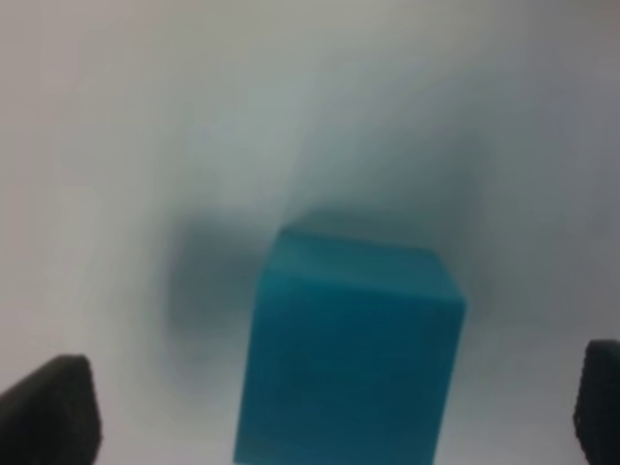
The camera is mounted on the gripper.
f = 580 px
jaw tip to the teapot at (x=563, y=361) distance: No teapot in this image.
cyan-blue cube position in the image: (x=349, y=350)
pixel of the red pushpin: No red pushpin in view.
